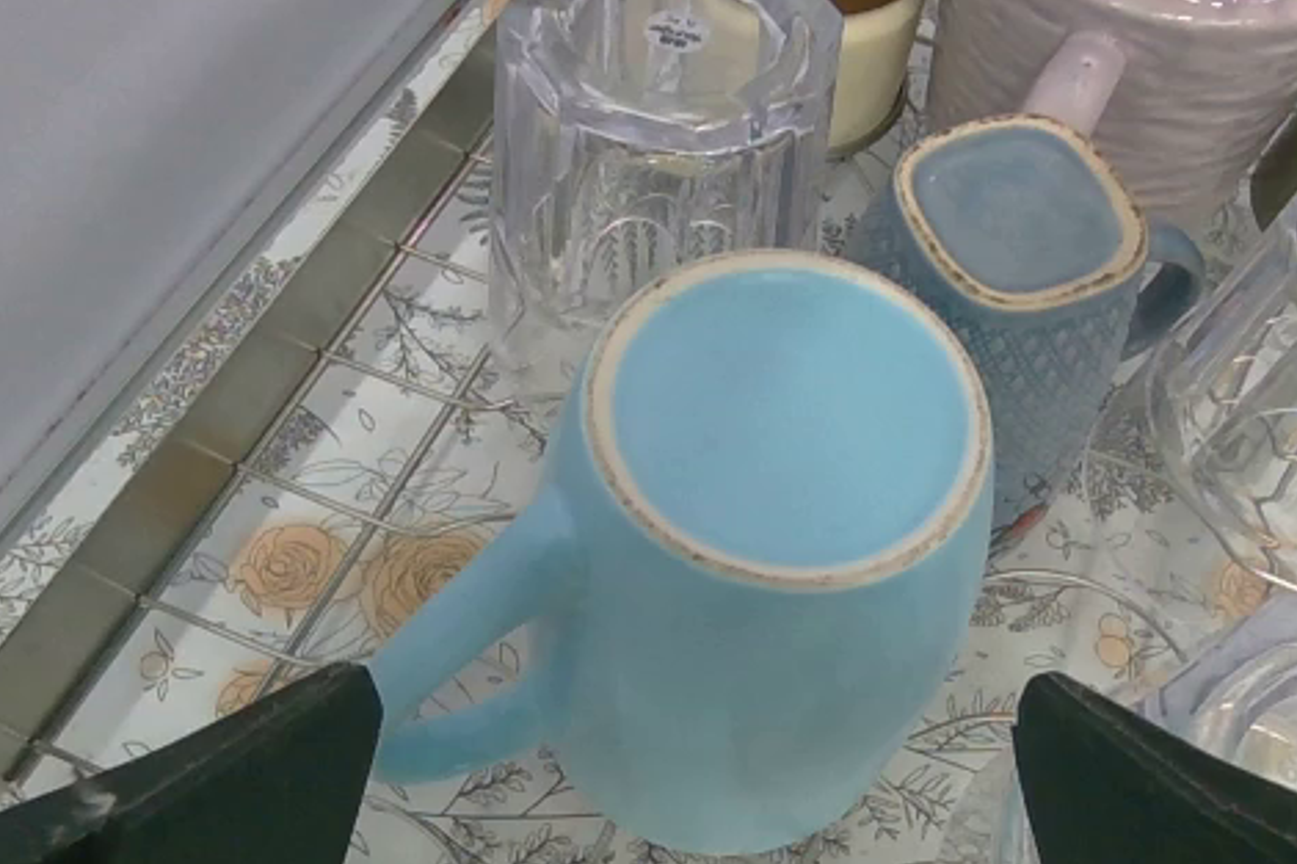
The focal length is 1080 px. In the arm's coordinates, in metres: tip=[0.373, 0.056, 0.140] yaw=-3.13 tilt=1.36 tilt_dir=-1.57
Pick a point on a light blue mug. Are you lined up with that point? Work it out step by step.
Light blue mug: at (743, 561)
Spot straight below the gripper: (682, 701)
Gap right in the picture ≈ 0.007 m
Gap up in the picture ≈ 0.011 m
Picture right, in the arm's axes = (cos(yaw), sin(yaw)) = (cos(-3.13), sin(-3.13)) = (-1.000, -0.012)
Picture up, in the arm's axes = (-sin(yaw), cos(yaw)) = (0.012, -1.000)
Move = gap right × picture right + gap up × picture up = 0.007 × (-1.000, -0.012) + 0.011 × (0.012, -1.000) = (-0.007, -0.011) m
Goal = tip + move = (0.373, 0.056) + (-0.007, -0.011) = (0.366, 0.045) m
Length of the move = √((-0.007)² + (-0.011)²) = 0.013 m
Lined up (within 0.02 m)? 0.013 < 0.02, so yes
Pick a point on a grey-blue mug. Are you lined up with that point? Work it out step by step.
Grey-blue mug: at (1008, 224)
Spot straight below the gripper: (682, 701)
Gap right in the picture ≈ 0.056 m
Gap up in the picture ≈ 0.087 m
Picture right, in the arm's axes = (cos(yaw), sin(yaw)) = (cos(-3.13), sin(-3.13)) = (-1.000, -0.012)
Picture up, in the arm's axes = (-sin(yaw), cos(yaw)) = (0.012, -1.000)
Move = gap right × picture right + gap up × picture up = 0.056 × (-1.000, -0.012) + 0.087 × (0.012, -1.000) = (-0.055, -0.088) m
Goal = tip + move = (0.373, 0.056) + (-0.055, -0.088) = (0.318, -0.032) m
Length of the move = √((-0.055)² + (-0.088)²) = 0.104 m
Lined up (within 0.02 m)? 0.104 ≥ 0.02, so no
